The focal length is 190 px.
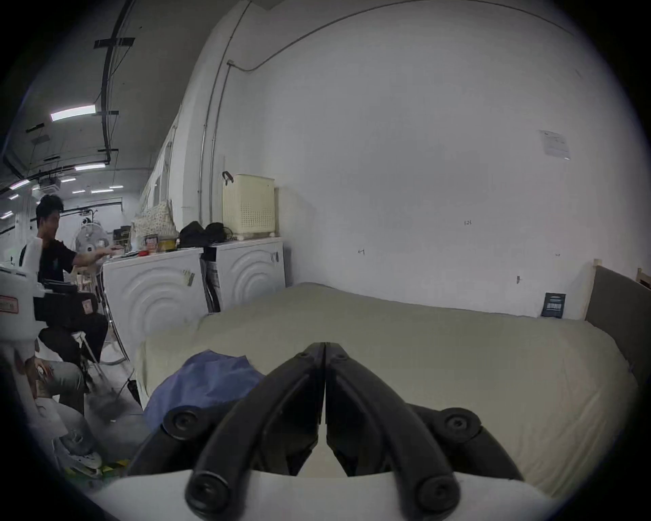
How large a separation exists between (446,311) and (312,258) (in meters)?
0.985

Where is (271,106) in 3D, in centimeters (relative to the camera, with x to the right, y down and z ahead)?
(-55.7, -157.6, 150.2)

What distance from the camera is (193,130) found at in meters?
1.344

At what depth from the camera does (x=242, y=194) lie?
123.8 centimetres

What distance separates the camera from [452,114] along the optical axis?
0.726m

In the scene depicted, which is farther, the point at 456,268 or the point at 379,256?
the point at 379,256

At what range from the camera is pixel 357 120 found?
1.067 meters

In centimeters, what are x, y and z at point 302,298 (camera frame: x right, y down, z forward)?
(-13.4, 22.0, 109.8)

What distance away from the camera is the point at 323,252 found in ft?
4.543

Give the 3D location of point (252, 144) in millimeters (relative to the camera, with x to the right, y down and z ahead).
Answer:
(-776, -1242, 1719)

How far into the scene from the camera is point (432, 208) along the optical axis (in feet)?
3.028

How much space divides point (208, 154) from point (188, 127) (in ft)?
1.331

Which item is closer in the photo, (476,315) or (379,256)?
(476,315)

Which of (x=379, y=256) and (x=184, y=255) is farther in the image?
(x=379, y=256)

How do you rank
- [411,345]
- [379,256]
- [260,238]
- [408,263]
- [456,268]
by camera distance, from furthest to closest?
[260,238]
[379,256]
[408,263]
[456,268]
[411,345]

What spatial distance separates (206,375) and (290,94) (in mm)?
2099

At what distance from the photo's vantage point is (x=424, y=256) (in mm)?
987

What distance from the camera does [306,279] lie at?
1.517 meters

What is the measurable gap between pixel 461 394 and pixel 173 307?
121.0cm

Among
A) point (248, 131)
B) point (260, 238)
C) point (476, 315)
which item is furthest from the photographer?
point (248, 131)

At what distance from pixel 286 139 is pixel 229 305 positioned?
4.590ft

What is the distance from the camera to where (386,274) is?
113.4 centimetres

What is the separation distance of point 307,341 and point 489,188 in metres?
1.138
